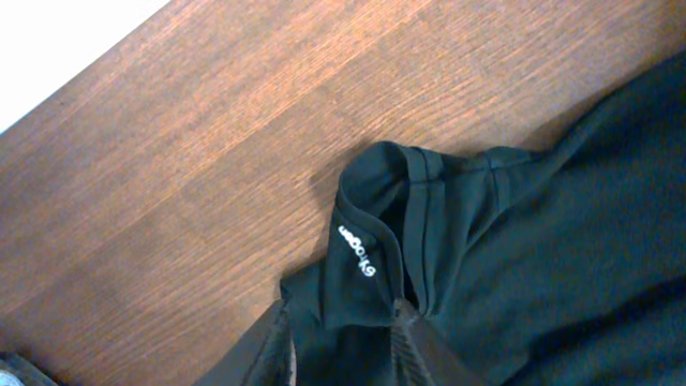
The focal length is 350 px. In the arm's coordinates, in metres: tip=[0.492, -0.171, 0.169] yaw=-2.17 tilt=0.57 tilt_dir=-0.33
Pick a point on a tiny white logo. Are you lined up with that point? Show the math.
Tiny white logo: pixel (354, 240)
Spot straight below the gripper: (378, 259)
Offset right in the picture ≈ -0.018 m
Offset up in the picture ≈ 0.013 m
Picture right, in the arm's axes = (cos(yaw), sin(yaw)) = (cos(-2.17), sin(-2.17)) = (-0.564, -0.826)
Picture up, in the arm's axes = (-sin(yaw), cos(yaw)) = (0.826, -0.564)
Move = offset right · picture right + offset up · picture up = -0.018 · (-0.564, -0.826) + 0.013 · (0.826, -0.564) = (0.021, 0.008) m
New position = tip + move = (0.492, -0.171) + (0.021, 0.008) = (0.513, -0.163) m
Distance to move = √(0.021² + 0.008²) = 0.022 m
Lined up (within 0.02 m)? 0.022 ≥ 0.02, so no
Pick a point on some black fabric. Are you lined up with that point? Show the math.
Black fabric: pixel (522, 240)
Spot straight below the gripper: (378, 259)
Offset right in the picture ≈ 0.104 m
Offset up in the picture ≈ 0.015 m
Picture right, in the arm's axes = (cos(yaw), sin(yaw)) = (cos(-2.17), sin(-2.17)) = (-0.564, -0.826)
Picture up, in the arm's axes = (-sin(yaw), cos(yaw)) = (0.826, -0.564)
Move = offset right · picture right + offset up · picture up = 0.104 · (-0.564, -0.826) + 0.015 · (0.826, -0.564) = (-0.046, -0.094) m
New position = tip + move = (0.492, -0.171) + (-0.046, -0.094) = (0.446, -0.265) m
Distance to move = √((-0.046)² + (-0.094)²) = 0.105 m
Lined up (within 0.02 m)? 0.105 ≥ 0.02, so no
